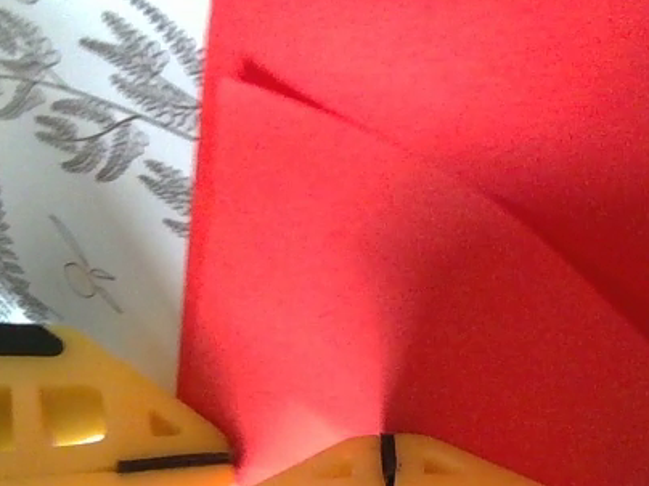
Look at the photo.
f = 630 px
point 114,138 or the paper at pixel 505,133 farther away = point 114,138
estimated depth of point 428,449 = 8 centimeters
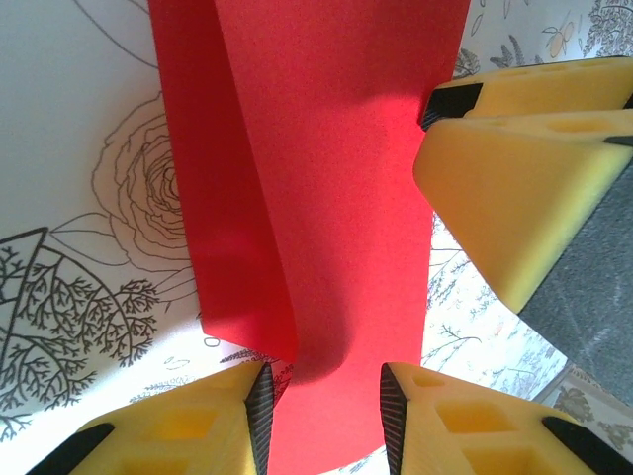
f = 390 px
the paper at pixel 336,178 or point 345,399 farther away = point 345,399
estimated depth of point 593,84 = 11 centimeters
